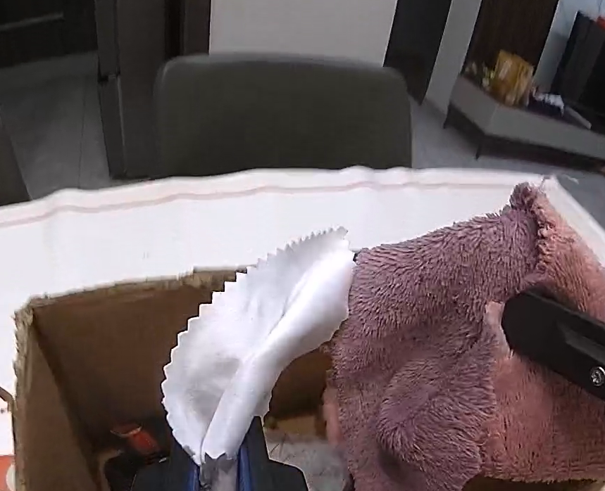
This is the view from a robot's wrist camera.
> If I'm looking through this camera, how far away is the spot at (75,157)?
Around 172.7 cm.
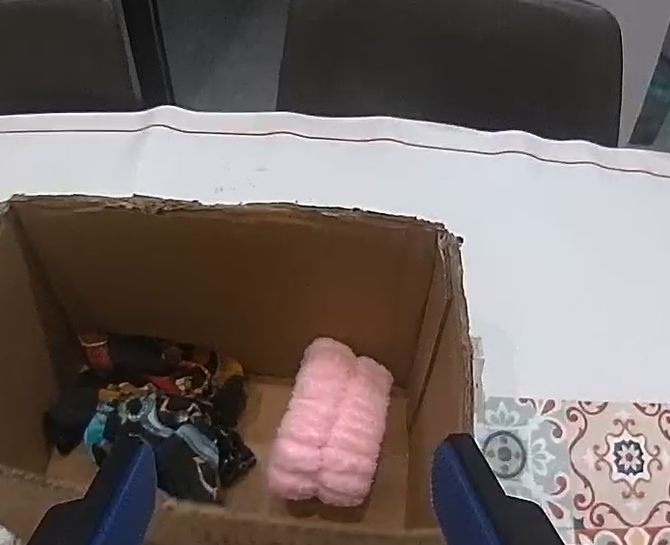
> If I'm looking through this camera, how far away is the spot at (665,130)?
Around 183.5 cm.
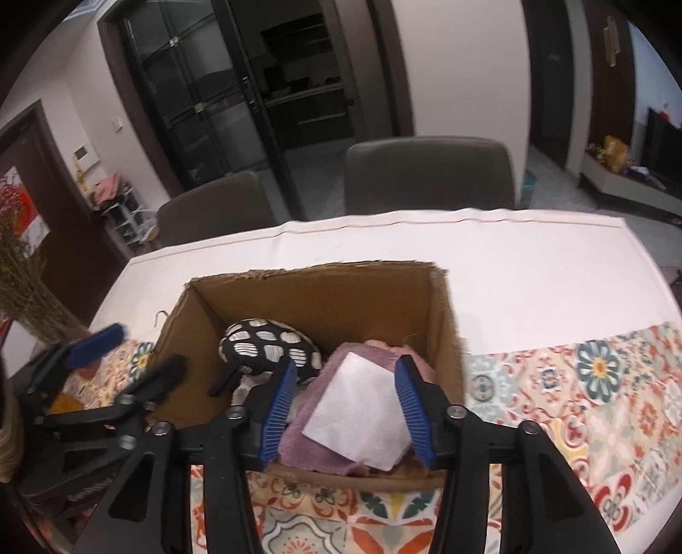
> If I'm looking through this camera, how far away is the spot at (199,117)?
Around 109.0 cm.
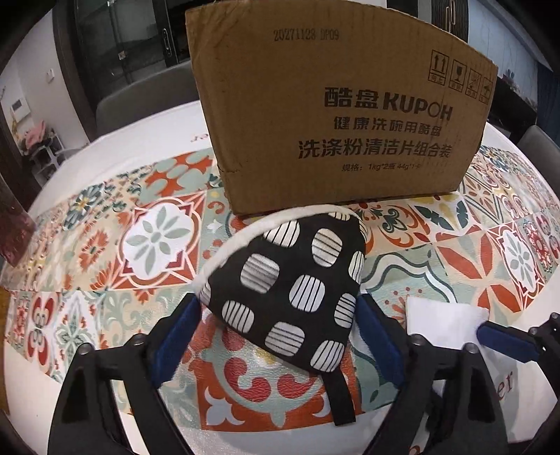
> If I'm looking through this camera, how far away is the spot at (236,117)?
Around 10.3 cm.
